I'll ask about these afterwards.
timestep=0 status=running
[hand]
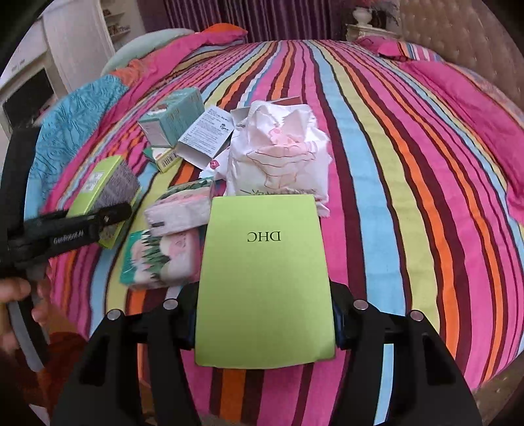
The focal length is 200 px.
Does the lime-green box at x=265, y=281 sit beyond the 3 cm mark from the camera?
Yes

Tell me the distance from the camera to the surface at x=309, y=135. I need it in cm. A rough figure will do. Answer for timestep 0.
13

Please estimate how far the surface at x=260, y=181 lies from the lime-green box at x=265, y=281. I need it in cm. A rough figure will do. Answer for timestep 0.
8

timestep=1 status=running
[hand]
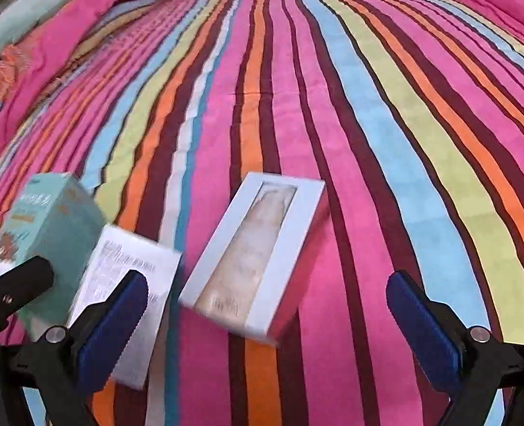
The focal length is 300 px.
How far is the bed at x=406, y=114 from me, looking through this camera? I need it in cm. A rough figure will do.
21

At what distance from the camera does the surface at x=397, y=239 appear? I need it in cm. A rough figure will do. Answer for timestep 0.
15

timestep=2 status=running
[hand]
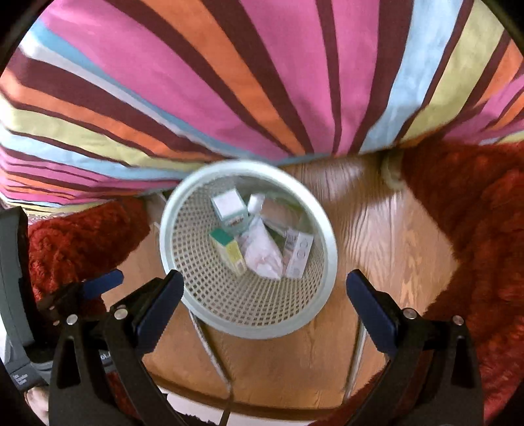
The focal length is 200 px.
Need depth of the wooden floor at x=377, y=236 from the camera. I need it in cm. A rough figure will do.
41

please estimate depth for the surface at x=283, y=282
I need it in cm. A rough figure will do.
36

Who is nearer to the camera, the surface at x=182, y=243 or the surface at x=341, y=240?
surface at x=182, y=243

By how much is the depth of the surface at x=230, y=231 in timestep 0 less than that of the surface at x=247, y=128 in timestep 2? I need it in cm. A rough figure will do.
4

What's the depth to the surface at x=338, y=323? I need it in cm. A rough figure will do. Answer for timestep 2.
46

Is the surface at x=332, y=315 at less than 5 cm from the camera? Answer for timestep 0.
No

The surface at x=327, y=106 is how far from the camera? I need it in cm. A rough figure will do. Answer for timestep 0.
28

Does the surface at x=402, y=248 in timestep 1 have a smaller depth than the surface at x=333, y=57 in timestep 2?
No

